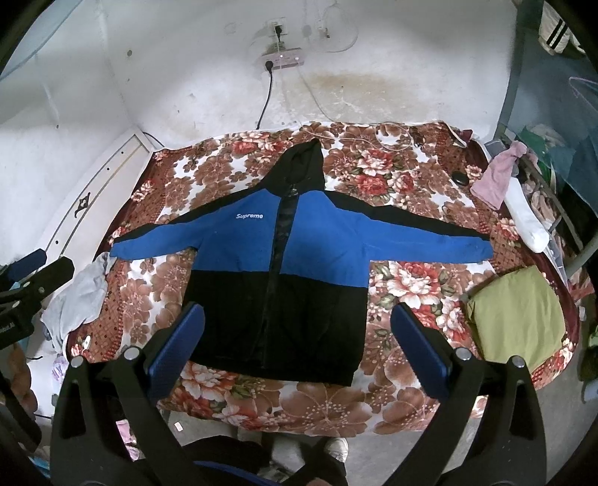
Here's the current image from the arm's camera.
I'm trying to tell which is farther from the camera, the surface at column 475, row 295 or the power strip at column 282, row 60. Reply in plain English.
The power strip at column 282, row 60 lies farther out.

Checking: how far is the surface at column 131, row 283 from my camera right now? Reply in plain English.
Looks like 26.9 inches.

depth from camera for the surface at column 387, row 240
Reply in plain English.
27.1 inches from the camera.

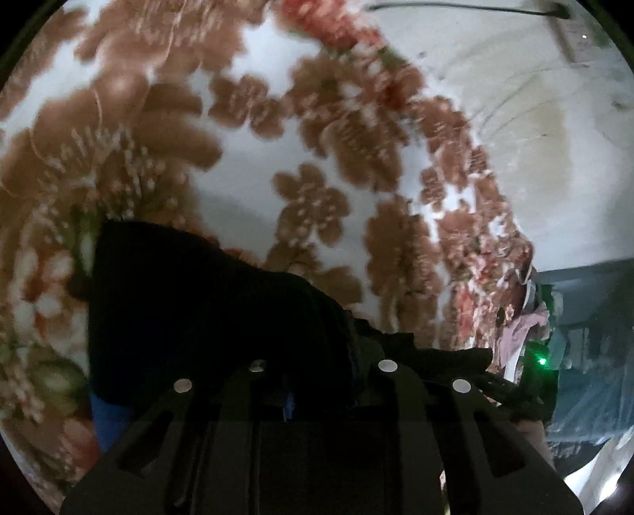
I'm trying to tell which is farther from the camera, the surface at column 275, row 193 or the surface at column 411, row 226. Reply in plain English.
The surface at column 411, row 226 lies farther out.

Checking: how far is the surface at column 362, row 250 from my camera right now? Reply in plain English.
Looks like 10.1 inches.

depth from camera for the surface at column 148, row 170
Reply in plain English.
5.0 inches from the camera.

